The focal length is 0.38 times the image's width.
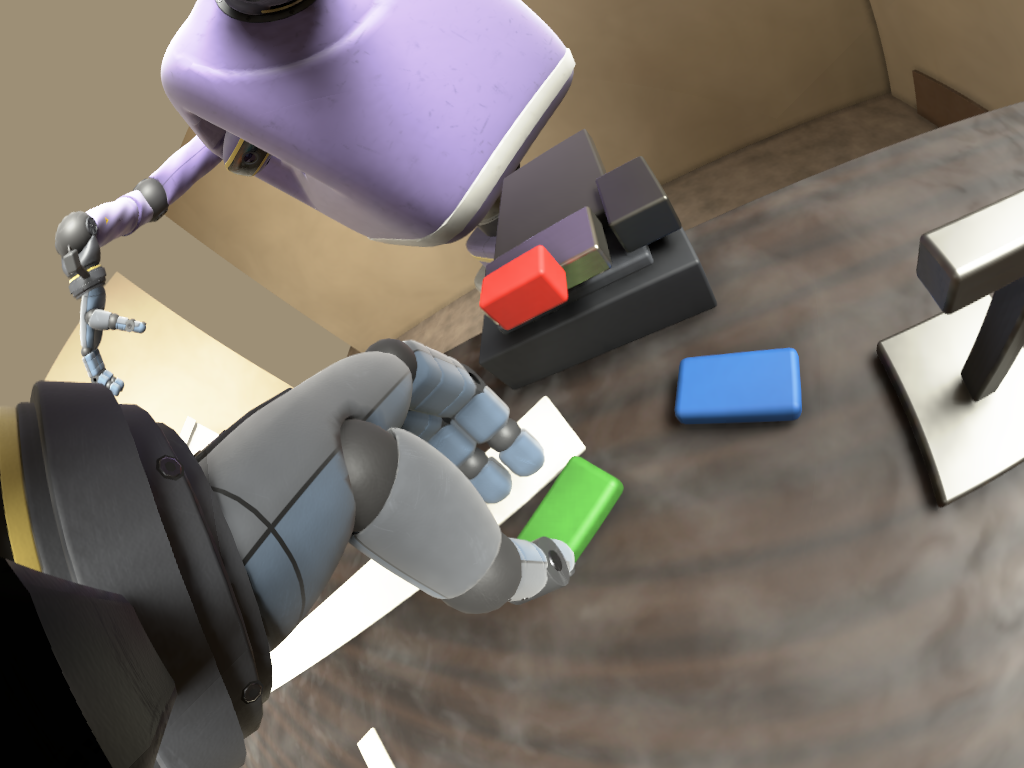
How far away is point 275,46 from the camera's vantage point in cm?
22.5

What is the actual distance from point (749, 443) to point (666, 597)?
0.07 m

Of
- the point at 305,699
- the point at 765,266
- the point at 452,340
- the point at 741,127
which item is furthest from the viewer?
the point at 452,340

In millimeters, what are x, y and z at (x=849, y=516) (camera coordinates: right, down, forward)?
(119, 47, 97)

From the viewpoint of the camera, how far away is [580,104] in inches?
47.03

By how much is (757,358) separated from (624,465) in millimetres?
75

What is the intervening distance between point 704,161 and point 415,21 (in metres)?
1.49

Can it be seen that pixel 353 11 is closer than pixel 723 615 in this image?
No

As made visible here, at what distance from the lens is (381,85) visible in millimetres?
291

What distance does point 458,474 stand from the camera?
0.08 metres

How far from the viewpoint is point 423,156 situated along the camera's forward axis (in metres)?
0.34

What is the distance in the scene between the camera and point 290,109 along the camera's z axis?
261 millimetres

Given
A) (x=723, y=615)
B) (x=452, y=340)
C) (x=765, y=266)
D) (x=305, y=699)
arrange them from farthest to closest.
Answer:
(x=452, y=340) → (x=305, y=699) → (x=765, y=266) → (x=723, y=615)

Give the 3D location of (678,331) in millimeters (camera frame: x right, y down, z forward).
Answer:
(84, -27, 185)

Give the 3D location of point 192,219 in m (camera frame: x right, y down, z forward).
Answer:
(-1.752, -0.902, 1.514)

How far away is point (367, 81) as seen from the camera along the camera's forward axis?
0.28m

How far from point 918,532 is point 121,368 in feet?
6.92

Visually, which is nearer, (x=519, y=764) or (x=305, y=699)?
(x=519, y=764)

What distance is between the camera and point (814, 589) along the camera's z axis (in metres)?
0.09

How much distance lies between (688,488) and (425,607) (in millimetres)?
159

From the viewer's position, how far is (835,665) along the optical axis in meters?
0.07

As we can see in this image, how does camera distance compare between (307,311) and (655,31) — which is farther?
(307,311)

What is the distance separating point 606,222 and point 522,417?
0.12m
